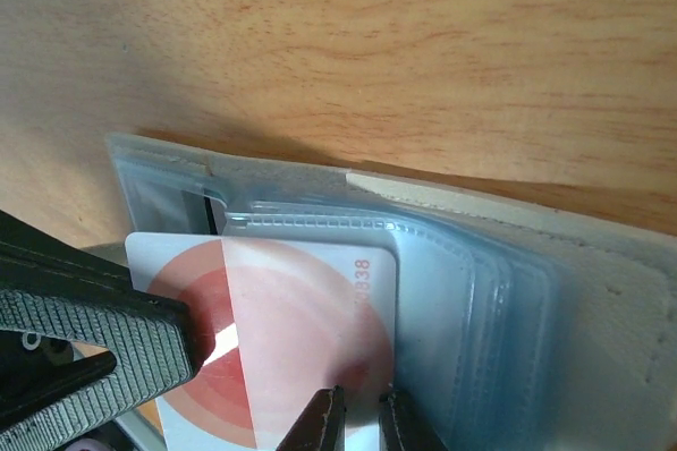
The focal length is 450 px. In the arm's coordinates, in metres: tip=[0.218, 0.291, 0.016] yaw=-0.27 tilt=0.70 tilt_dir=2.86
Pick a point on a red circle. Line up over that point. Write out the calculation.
Red circle: at (284, 314)
Spot straight below the gripper: (362, 411)
Gap right in the image: about -0.013 m
Gap up in the image: about 0.023 m
Image right, in the arm's axes = (cos(yaw), sin(yaw)) = (cos(-0.27), sin(-0.27)) = (0.964, -0.267)
Image up, in the arm's axes = (-sin(yaw), cos(yaw)) = (0.267, 0.964)
Move = gap right * image right + gap up * image up = -0.013 * (0.964, -0.267) + 0.023 * (0.267, 0.964) = (-0.006, 0.026) m
New position = tip + move = (0.218, 0.291) + (-0.006, 0.026) = (0.212, 0.317) m
Length of the move = sqrt((-0.006)^2 + 0.026^2) = 0.027 m
Already lined up (within 0.02 m)? 0.027 >= 0.02, so no
